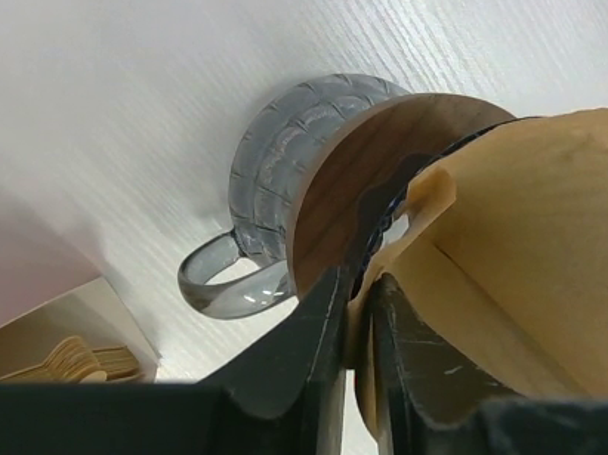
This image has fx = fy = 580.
- What is the remaining forward travel for the fingers to reach the grey handled mug?
1: 180 millimeters 2: 101 millimeters
- 2: 101 millimeters
- What is the remaining forward travel for the fingers to reach the tan coffee filter at x=555, y=253?
1: 40 millimeters 2: 8 millimeters 3: 18 millimeters 4: 4 millimeters
- 3: 18 millimeters
- Does the tan coffee filter at x=555, y=253 lie on the left-hand or right-hand side of the gripper?
1: left 2: right
- 2: right
- how much left or right till im lined up with the grey handled mug
1: right 29 millimeters 2: left 29 millimeters
- 2: left 29 millimeters
